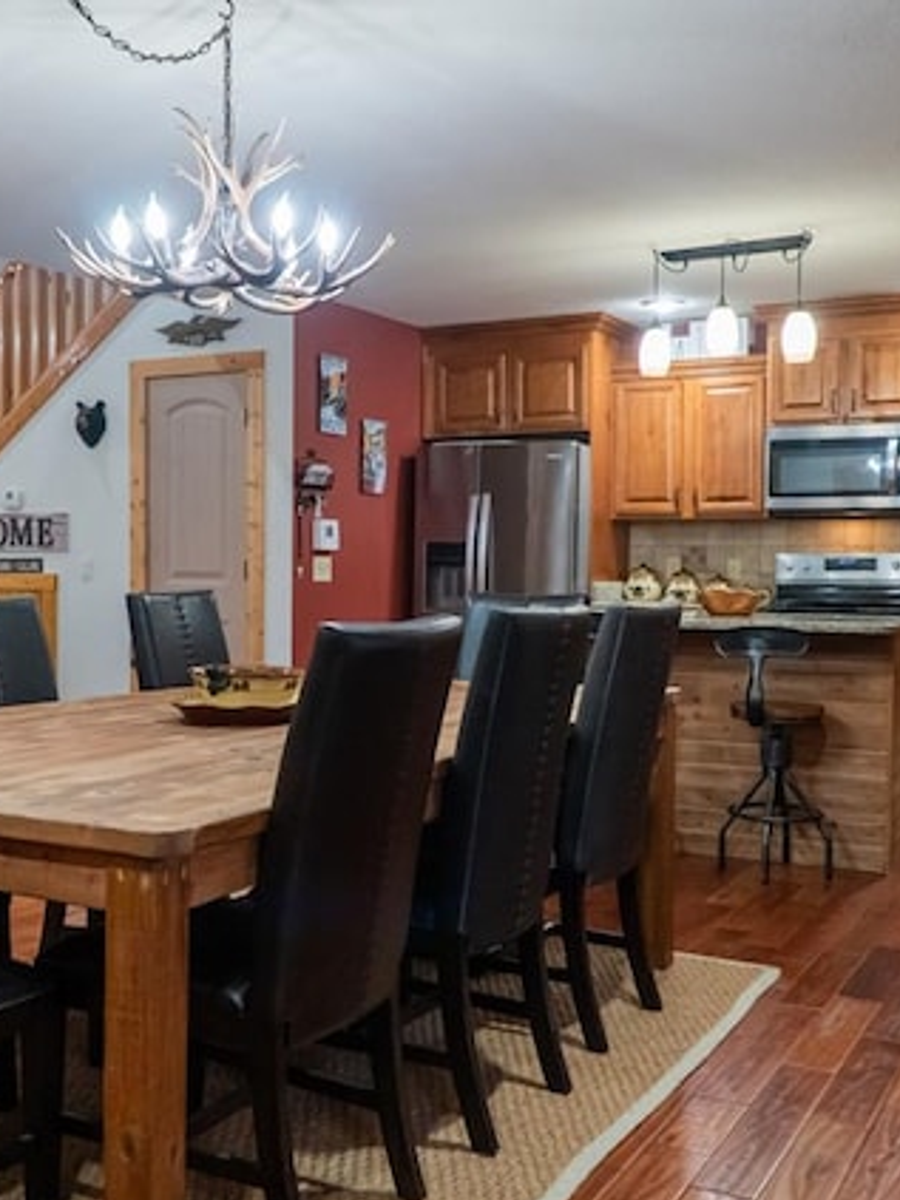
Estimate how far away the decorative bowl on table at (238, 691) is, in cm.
307.6
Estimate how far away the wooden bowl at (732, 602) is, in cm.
543.4
